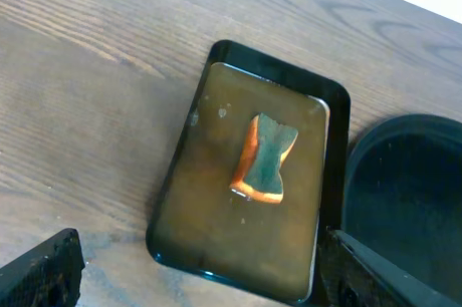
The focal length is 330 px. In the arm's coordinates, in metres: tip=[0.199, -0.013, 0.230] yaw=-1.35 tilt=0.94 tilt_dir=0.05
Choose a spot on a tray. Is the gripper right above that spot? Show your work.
Tray: at (210, 207)
Spot straight below the gripper: (139, 278)
Gap right in the image ≈ 0.067 m
Gap up in the image ≈ 0.072 m
Image right, in the arm's axes = (cos(yaw), sin(yaw)) = (cos(-1.35), sin(-1.35)) = (0.219, -0.976)
Image up, in the arm's axes = (-sin(yaw), cos(yaw)) = (0.976, 0.219)
Move = gap right × image right + gap up × image up = 0.067 × (0.219, -0.976) + 0.072 × (0.976, 0.219) = (0.085, -0.050) m
Target = tip + move = (0.199, -0.013) + (0.085, -0.050) = (0.284, -0.063) m
Distance to move = √(0.085² + (-0.050)²) = 0.099 m
Lined up (within 0.02 m)? 0.099 ≥ 0.02, so no
